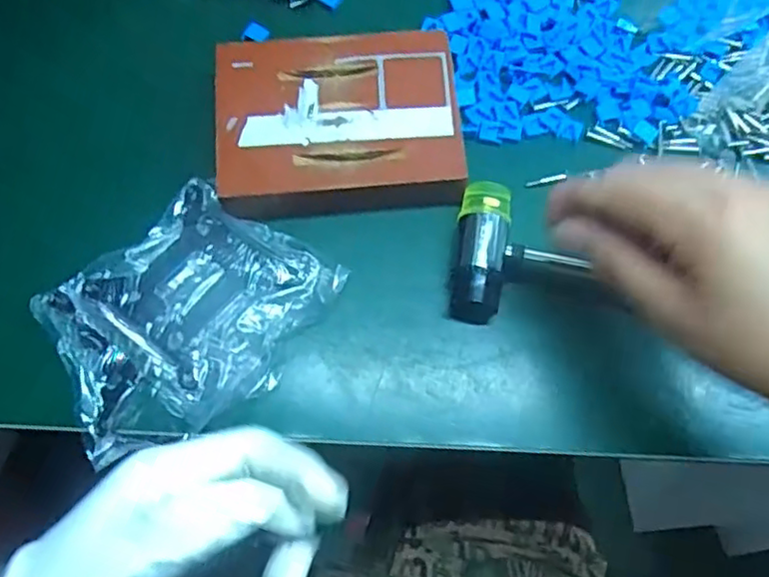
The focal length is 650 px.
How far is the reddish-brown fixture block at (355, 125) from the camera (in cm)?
37.7
